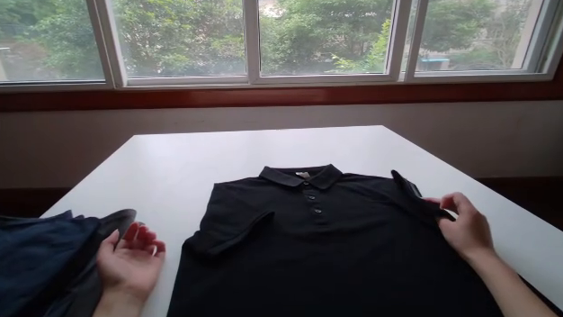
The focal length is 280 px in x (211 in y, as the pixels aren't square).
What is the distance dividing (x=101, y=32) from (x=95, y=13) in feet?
0.365

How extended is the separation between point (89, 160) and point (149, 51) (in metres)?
6.123

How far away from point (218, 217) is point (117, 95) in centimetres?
124.6

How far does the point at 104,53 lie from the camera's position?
3.842 feet

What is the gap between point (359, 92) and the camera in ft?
5.011

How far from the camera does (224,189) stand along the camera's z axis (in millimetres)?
640

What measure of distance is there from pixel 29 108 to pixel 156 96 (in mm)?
758

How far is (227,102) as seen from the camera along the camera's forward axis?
1463 mm

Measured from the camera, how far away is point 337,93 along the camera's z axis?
151.8 cm

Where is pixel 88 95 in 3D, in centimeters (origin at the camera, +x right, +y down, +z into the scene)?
(-101.6, -42.6, 133.2)

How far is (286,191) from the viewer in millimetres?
633

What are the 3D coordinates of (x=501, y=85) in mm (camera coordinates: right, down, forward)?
(1227, -549, 1604)

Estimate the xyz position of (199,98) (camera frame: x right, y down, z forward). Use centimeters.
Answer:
(-43.6, -41.8, 140.7)

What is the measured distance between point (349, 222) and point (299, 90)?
3.655 feet

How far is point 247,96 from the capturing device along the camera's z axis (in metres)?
1.436

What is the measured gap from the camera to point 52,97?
4.420ft

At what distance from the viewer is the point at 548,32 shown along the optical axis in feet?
4.660
